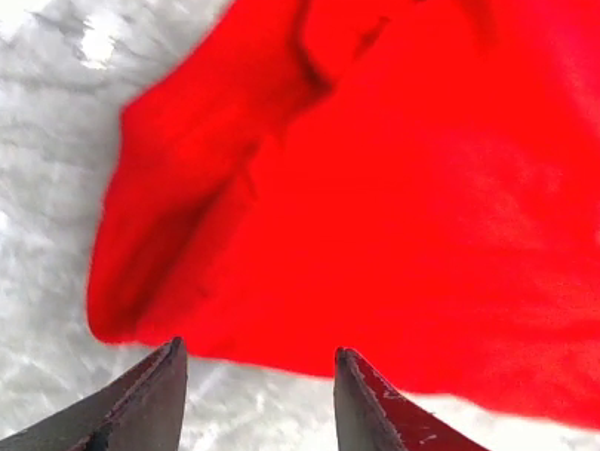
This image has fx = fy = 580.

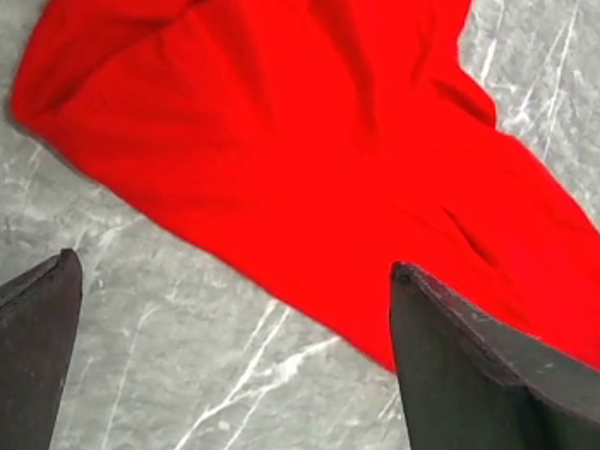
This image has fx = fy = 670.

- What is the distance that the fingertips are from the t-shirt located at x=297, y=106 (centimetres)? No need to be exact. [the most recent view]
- 23 cm
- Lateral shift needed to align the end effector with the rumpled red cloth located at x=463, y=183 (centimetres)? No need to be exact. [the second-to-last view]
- right by 8 cm
